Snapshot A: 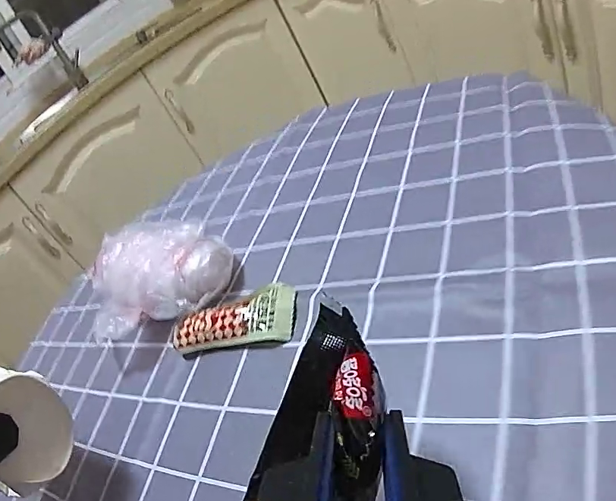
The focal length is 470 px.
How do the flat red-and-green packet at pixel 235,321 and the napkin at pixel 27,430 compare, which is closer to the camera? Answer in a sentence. Out of the flat red-and-green packet at pixel 235,321 and the napkin at pixel 27,430, closest to the camera is the napkin.
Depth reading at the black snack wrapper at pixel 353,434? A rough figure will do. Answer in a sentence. The black snack wrapper at pixel 353,434 appears at a camera distance of 11 cm.
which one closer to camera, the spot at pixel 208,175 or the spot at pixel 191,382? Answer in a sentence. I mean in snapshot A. Between the spot at pixel 208,175 and the spot at pixel 191,382, the lens is nearest to the spot at pixel 191,382.
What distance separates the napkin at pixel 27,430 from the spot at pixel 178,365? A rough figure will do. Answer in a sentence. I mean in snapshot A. The napkin at pixel 27,430 and the spot at pixel 178,365 are 10 cm apart.
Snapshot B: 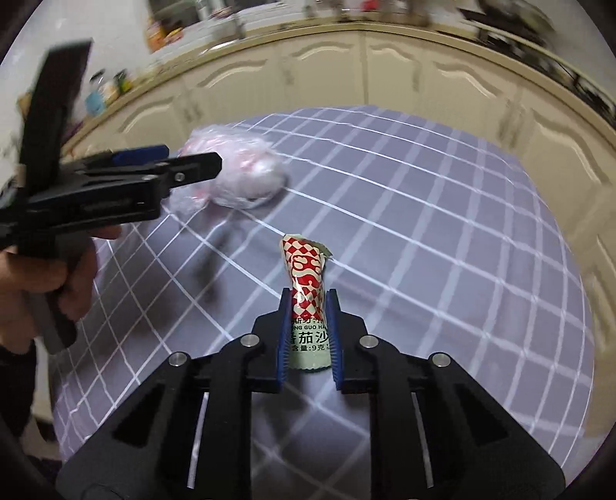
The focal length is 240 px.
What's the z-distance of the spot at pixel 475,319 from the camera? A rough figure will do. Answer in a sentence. The spot at pixel 475,319 has a depth from the camera of 11 cm.
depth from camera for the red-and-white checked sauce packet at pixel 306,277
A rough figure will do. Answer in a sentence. From the viewpoint of this photo, the red-and-white checked sauce packet at pixel 306,277 is 12 cm away.
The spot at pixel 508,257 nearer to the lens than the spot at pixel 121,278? yes
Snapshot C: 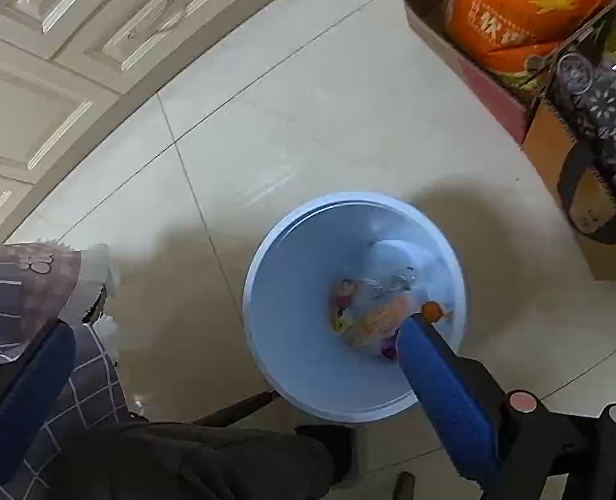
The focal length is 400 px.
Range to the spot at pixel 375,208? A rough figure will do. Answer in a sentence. Along the camera's viewing axis, the spot at pixel 375,208 is 44 cm out.
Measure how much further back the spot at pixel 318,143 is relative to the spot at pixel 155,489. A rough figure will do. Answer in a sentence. The additional distance from the camera to the spot at pixel 318,143, beyond the spot at pixel 155,489, is 50 cm.
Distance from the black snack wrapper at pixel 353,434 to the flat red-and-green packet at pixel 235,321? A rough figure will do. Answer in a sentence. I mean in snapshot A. The actual distance between the flat red-and-green packet at pixel 235,321 and the black snack wrapper at pixel 353,434 is close to 15 cm.
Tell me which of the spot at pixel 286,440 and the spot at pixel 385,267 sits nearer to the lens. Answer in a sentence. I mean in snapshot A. In the comparison between the spot at pixel 286,440 and the spot at pixel 385,267, the closer to the camera is the spot at pixel 286,440.
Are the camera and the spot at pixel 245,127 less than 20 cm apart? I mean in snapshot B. no
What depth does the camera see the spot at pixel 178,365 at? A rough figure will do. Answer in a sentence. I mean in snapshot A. The spot at pixel 178,365 is at a depth of 26 cm.
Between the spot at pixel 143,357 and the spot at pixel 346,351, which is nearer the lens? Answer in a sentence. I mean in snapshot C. For the spot at pixel 346,351 versus the spot at pixel 143,357, closer to the camera is the spot at pixel 346,351.
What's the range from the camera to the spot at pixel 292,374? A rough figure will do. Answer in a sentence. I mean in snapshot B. The picture puts the spot at pixel 292,374 at a depth of 11 cm.
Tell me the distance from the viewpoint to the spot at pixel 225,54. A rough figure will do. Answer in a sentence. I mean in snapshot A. The spot at pixel 225,54 sits 119 cm from the camera.
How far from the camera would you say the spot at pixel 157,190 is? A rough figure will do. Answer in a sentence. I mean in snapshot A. The scene depth at the spot at pixel 157,190 is 119 cm.
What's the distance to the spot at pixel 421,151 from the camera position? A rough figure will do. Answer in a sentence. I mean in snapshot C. The spot at pixel 421,151 is at a depth of 66 cm.
